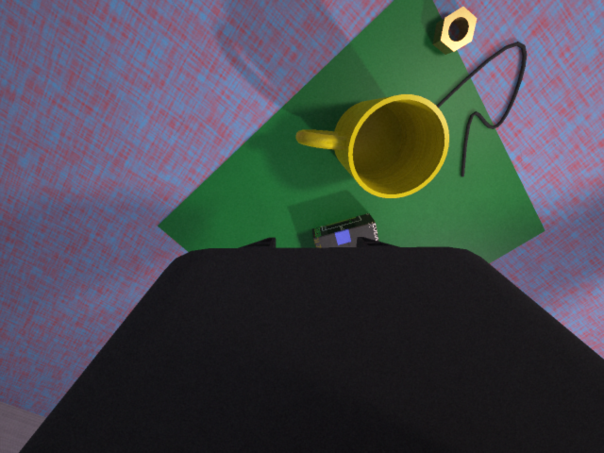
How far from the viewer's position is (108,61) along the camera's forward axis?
0.22m

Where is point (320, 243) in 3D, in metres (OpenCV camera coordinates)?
(0.019, 0.018, 0.268)

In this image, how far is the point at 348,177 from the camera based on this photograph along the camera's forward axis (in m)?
0.27

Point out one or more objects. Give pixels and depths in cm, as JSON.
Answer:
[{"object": "nut", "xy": [463, 26], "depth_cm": 20.9}, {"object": "mug", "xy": [388, 143], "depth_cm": 24.9}]

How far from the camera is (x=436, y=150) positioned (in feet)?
0.60

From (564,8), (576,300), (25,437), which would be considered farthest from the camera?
(25,437)

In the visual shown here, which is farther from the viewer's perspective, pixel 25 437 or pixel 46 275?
pixel 25 437

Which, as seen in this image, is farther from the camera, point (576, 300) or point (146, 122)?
point (576, 300)

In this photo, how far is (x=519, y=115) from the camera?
0.24 m

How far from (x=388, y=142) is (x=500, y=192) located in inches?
5.55

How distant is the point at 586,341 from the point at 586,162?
28.2 cm

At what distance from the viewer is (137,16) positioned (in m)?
0.21

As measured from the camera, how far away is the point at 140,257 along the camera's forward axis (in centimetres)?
30.2

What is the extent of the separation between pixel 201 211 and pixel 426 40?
10.52 inches

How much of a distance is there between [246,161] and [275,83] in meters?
0.08

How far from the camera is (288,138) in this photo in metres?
0.25

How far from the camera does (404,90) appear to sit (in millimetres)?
234

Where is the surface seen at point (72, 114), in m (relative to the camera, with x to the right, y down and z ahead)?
(-0.215, -0.105, 0.238)
